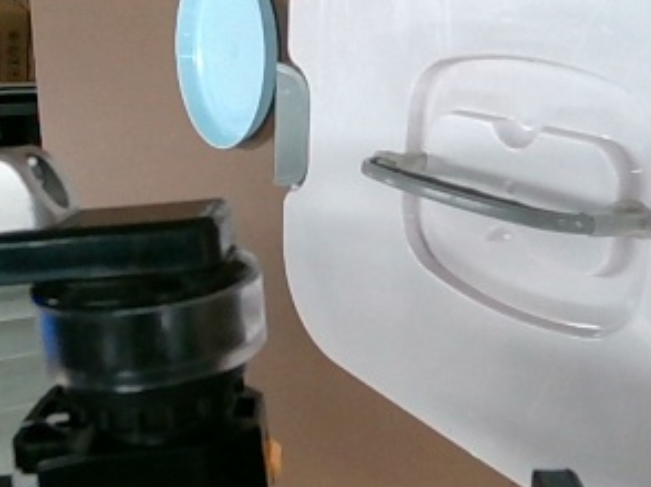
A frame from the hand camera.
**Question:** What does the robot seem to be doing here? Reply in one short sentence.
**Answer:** It may be getting ready to handle the white lidded container, though the exact task isn't clear.

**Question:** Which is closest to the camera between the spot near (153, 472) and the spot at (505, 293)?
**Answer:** spot near (153, 472)

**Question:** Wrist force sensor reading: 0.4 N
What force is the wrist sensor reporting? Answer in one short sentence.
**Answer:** The wrist sensor is reporting a force of 0.4 N.

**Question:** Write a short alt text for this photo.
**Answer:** White lid with grey handle on brown surface

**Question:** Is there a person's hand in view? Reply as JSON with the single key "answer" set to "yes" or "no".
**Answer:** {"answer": "no"}

